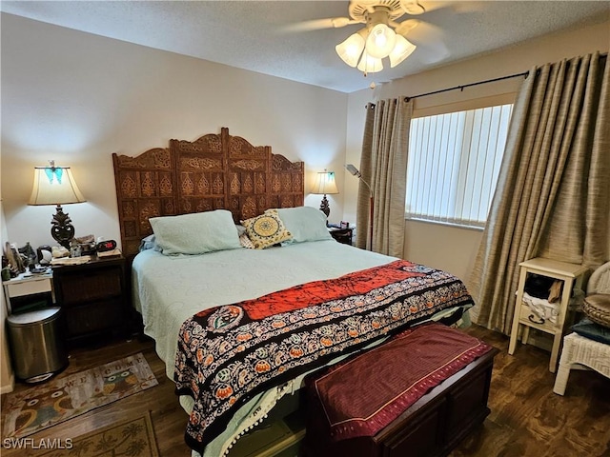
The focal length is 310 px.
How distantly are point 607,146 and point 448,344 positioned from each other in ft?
6.04

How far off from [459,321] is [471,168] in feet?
5.08

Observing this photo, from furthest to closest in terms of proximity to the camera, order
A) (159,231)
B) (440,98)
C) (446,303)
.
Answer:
(440,98), (159,231), (446,303)

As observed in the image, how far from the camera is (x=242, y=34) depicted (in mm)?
2414

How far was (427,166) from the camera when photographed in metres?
3.38

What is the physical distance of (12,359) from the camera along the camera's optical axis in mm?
2051

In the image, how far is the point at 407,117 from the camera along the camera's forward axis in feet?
11.0

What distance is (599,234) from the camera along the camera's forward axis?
7.39ft

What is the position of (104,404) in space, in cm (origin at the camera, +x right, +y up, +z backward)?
(-123, -108, -190)

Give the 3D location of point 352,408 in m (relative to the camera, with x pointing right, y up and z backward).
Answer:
(0.19, -0.74, -1.26)

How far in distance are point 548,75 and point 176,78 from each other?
3104 millimetres

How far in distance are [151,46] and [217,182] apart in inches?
51.2

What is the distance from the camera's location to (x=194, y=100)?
3004 mm

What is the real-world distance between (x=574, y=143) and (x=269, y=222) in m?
2.52

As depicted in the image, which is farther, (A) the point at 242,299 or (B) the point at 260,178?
(B) the point at 260,178

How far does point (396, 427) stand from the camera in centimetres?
122

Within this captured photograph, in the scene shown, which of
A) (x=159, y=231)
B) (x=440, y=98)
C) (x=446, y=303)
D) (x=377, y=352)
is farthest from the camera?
(x=440, y=98)

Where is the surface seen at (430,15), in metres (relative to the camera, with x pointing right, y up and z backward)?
(0.84, 1.42, -2.06)

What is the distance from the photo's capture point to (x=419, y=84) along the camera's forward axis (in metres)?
3.27

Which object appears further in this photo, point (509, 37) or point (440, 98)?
point (440, 98)

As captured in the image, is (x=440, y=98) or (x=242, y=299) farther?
(x=440, y=98)

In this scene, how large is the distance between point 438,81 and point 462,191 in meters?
1.14

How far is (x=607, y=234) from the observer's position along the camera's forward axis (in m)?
2.27
